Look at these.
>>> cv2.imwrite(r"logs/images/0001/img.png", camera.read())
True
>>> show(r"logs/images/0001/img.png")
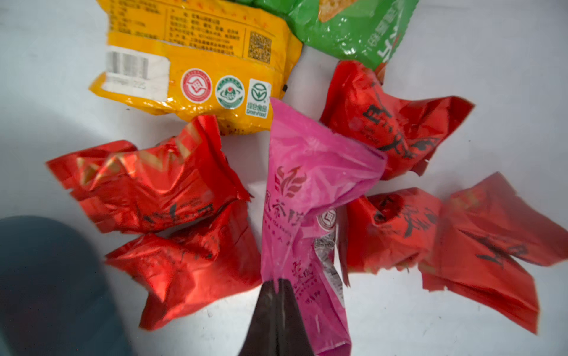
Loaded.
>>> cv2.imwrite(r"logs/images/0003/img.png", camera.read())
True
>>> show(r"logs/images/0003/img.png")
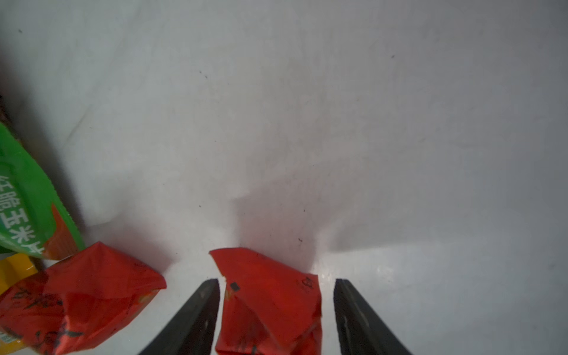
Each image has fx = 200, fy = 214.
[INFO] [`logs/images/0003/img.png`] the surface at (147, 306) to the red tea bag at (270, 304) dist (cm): 11.3
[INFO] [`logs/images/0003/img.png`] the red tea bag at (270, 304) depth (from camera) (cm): 7.7
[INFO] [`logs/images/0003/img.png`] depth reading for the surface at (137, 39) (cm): 10.1
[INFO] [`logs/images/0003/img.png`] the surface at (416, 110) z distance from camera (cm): 8.5
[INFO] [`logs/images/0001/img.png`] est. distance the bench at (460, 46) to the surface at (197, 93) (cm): 17.6
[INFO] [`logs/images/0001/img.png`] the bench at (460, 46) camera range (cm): 13.6
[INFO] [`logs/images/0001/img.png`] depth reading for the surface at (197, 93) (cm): 10.2
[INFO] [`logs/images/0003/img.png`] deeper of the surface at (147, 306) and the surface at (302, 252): surface at (147, 306)
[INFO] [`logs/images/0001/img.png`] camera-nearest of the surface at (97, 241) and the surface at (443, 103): surface at (443, 103)
